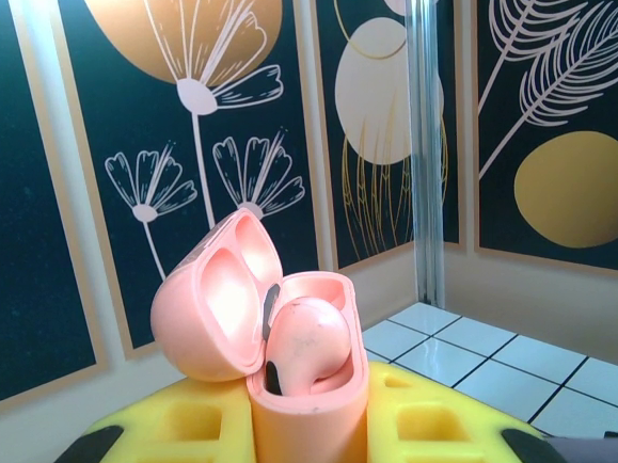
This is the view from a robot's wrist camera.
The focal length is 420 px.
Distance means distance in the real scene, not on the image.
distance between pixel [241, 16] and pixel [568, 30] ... 46.4 centimetres
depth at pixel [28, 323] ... 44.8 centimetres
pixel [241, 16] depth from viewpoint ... 55.6 centimetres
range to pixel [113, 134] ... 47.7 centimetres
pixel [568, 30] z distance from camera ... 59.9 centimetres
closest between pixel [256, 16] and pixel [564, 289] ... Pixel [256, 16]
